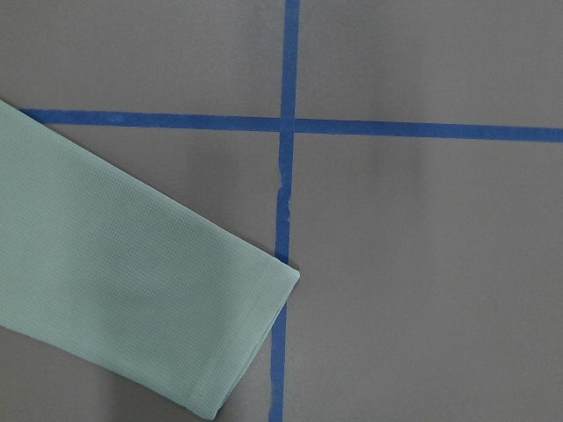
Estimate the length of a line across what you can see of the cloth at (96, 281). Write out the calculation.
Real size ≈ 13.2 cm
Opposite edges: (59, 347), (150, 188)
Apparent size = √((150 - 59)² + (347 - 188)²) = 183 px
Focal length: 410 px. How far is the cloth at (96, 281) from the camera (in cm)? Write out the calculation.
Depth = focal length × real size / apparent size = 410 × 13.2 / 183 = 29.6 cm
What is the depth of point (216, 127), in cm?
28.8
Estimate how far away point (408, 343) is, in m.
0.296
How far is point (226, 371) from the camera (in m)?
0.296
